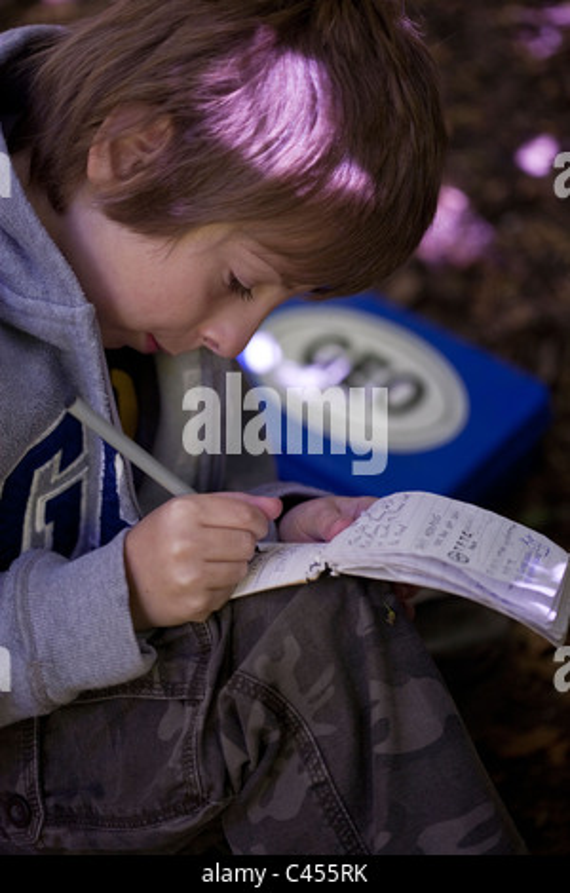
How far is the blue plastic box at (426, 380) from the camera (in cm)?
193.4
